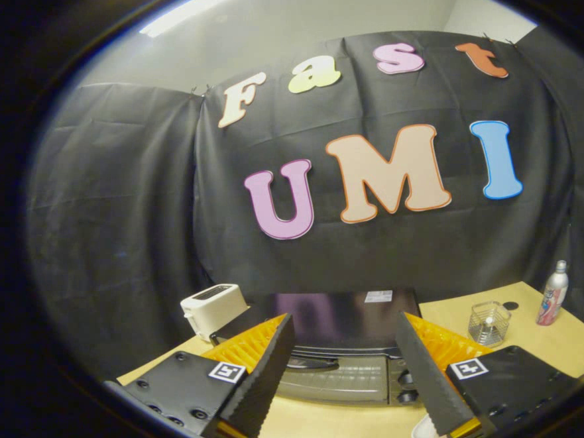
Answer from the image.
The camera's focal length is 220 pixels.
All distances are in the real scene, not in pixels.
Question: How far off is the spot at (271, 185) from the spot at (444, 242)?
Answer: 24.7 inches

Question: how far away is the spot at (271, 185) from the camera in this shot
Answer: 31.1 inches

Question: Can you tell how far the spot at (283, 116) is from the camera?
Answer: 29.8 inches

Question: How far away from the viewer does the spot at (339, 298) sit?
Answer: 15.0 inches

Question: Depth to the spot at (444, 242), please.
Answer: 20.8 inches

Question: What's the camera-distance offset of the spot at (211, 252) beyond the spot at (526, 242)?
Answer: 22.2 inches

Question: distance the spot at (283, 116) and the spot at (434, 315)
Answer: 36.9 inches

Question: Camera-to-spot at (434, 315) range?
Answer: 18.0 inches

